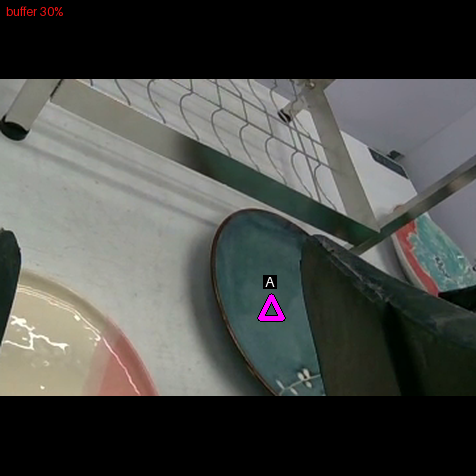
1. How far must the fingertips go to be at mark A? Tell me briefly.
Estimated at 13.6 inches.
